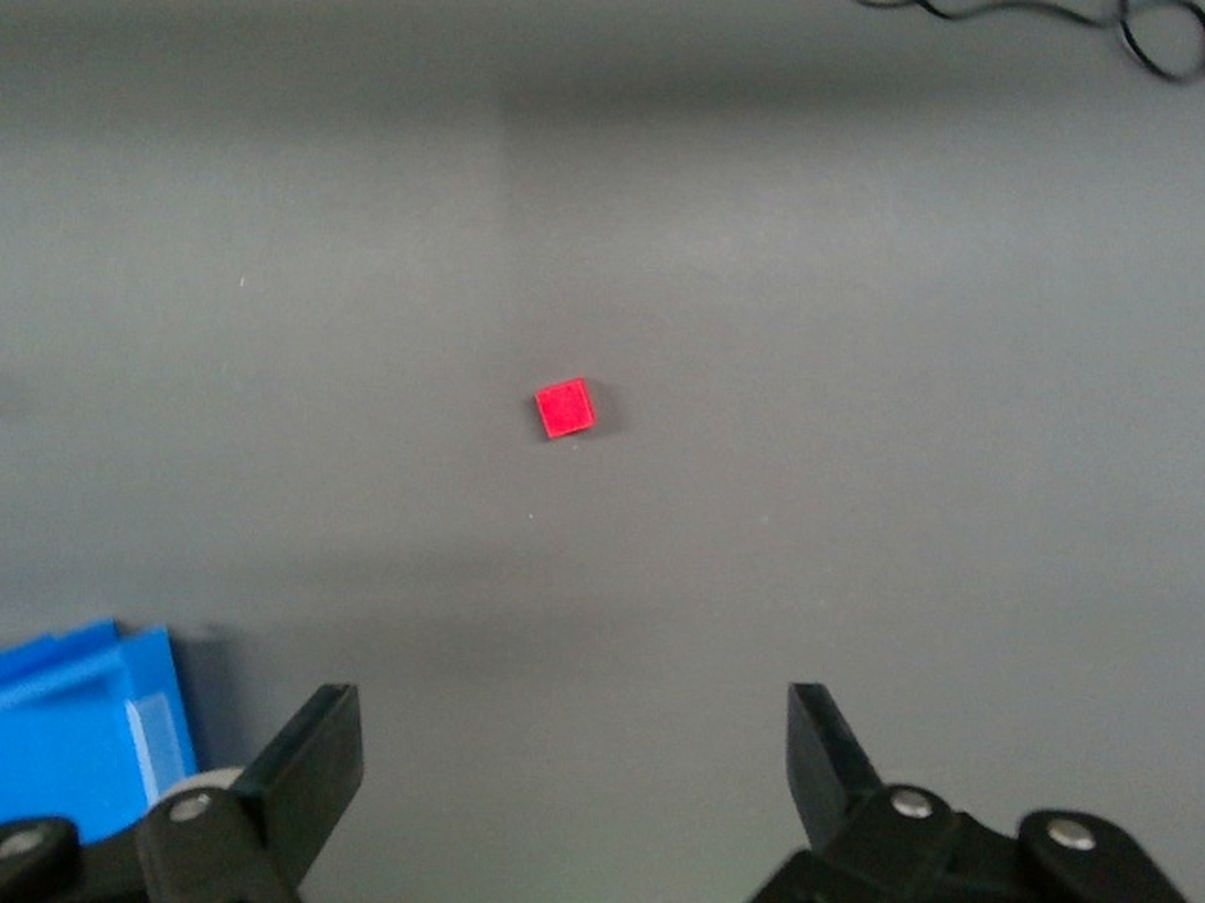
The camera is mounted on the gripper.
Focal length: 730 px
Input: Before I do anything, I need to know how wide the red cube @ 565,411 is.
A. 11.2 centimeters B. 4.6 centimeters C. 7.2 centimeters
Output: B
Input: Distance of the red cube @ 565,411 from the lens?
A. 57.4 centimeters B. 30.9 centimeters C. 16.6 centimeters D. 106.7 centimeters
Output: A
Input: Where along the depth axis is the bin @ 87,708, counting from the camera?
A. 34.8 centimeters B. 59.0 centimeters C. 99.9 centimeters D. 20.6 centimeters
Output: B
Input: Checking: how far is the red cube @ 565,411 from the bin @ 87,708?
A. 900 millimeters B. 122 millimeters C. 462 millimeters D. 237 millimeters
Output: C
